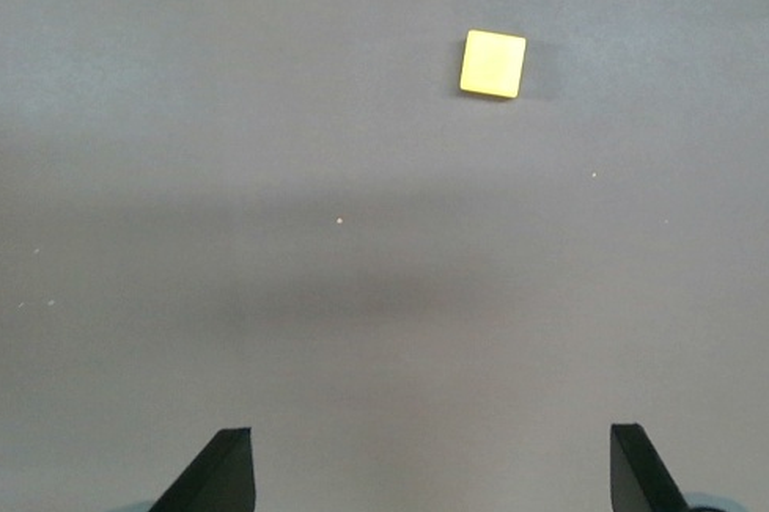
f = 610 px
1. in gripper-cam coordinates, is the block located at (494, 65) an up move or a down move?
up
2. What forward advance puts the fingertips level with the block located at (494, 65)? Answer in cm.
38.2
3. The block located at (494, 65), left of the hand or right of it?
right
